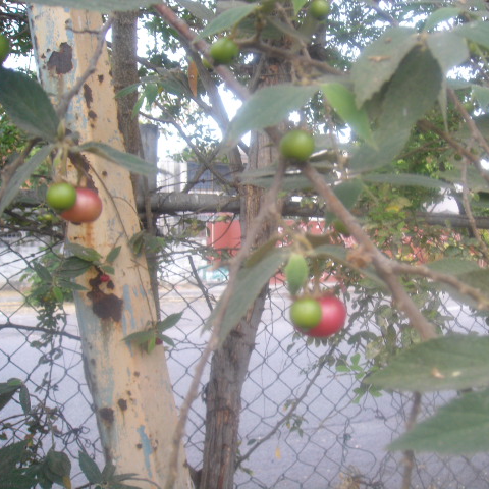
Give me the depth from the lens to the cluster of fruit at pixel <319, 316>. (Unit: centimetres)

approximately 22.9cm

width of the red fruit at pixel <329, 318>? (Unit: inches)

approximately 0.4in

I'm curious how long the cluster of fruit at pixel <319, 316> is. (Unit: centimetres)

approximately 1.7cm

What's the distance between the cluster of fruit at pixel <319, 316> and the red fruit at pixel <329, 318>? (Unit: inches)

approximately 0.4in

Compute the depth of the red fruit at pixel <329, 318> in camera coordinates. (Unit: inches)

approximately 9.4in

